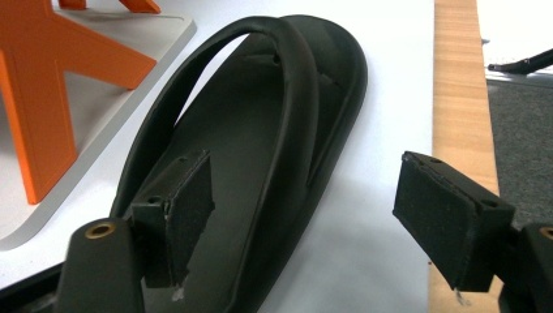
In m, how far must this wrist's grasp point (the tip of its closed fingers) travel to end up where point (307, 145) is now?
0.036

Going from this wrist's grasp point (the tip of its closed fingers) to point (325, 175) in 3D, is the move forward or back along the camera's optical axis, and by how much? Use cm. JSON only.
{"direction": "forward", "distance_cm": 4.7}

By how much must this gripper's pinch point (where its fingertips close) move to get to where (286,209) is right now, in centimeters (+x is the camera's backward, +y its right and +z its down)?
(-2.4, -0.4, 1.9)

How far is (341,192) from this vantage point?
17.5 centimetres

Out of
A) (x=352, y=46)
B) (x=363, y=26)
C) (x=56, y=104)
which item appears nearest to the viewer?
(x=56, y=104)

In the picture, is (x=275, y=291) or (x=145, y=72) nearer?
(x=275, y=291)

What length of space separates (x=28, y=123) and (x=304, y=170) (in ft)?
0.540

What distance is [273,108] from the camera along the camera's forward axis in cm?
19.6

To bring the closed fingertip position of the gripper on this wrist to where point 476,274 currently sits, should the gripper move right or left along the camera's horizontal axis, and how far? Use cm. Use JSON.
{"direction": "right", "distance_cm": 4.0}

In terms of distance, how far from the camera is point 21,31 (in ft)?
0.509

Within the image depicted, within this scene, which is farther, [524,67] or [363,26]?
[524,67]

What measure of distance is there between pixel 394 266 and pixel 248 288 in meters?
0.077

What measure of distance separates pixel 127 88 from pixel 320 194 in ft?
0.587

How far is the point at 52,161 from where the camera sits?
7.19 inches

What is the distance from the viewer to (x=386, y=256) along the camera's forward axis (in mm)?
150

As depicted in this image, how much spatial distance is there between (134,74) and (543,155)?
109.7 cm

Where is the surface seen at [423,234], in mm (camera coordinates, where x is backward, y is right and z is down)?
(-84, 44, 23)

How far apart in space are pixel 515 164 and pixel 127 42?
1.027 metres

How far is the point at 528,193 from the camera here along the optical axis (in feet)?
2.547

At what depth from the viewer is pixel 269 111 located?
195 millimetres

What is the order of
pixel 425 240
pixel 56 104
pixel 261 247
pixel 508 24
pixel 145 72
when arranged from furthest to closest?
pixel 508 24 > pixel 145 72 > pixel 56 104 > pixel 261 247 > pixel 425 240

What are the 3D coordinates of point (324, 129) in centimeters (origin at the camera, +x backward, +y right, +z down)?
(-16.9, 2.9, -1.6)

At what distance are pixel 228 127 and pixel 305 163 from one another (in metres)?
0.069

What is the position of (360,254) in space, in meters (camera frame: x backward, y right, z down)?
(-0.152, 0.046, 0.053)

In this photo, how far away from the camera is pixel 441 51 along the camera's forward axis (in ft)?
0.859

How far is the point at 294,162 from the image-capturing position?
139 mm

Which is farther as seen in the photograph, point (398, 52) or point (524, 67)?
point (524, 67)
